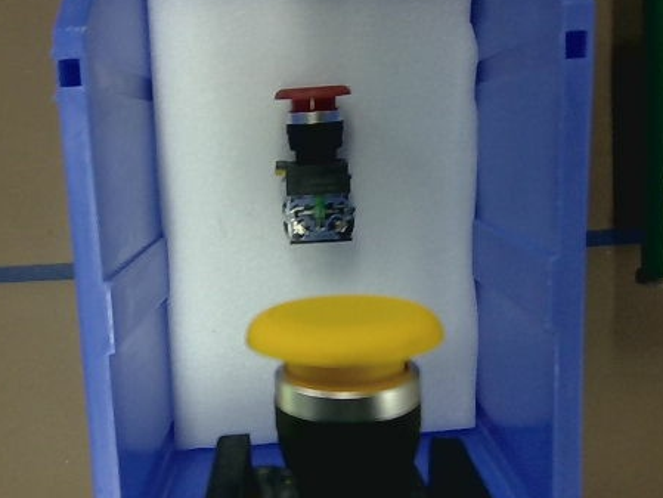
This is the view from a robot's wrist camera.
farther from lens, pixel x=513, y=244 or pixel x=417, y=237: pixel x=417, y=237
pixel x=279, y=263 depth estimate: 37.7 centimeters
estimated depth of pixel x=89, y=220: 26.2 centimeters
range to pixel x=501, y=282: 33.7 centimeters
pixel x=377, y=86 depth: 36.3 centimeters
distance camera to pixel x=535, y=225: 29.6 centimeters
